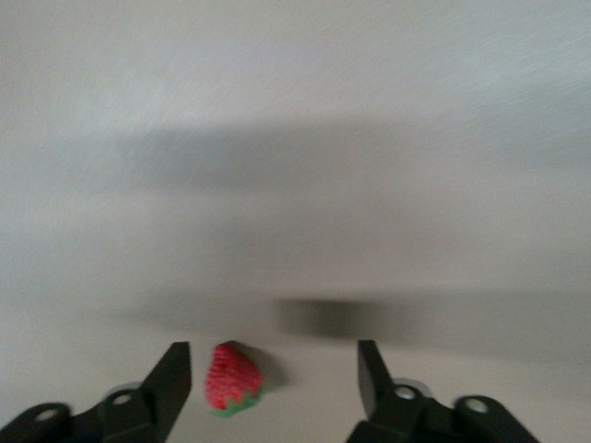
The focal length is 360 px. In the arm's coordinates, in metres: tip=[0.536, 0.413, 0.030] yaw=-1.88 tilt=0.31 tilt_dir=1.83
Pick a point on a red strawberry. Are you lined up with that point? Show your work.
Red strawberry: pixel (233, 380)
Going straight down, the gripper lands at: (289, 323)
Gap right in the image ≈ -0.028 m
Gap up in the image ≈ -0.031 m
Image right, in the arm's axes = (cos(yaw), sin(yaw)) = (cos(-1.88), sin(-1.88)) = (-0.304, -0.953)
Image up, in the arm's axes = (-sin(yaw), cos(yaw)) = (0.953, -0.304)
Move = gap right · image right + gap up · image up = -0.028 · (-0.304, -0.953) + (-0.031) · (0.953, -0.304) = (-0.021, 0.036) m
Goal = tip + move = (0.536, 0.413) + (-0.021, 0.036) = (0.515, 0.449) m
Length of the move = √((-0.021)² + 0.036²) = 0.042 m
Lined up (within 0.02 m)? 0.042 ≥ 0.02, so no
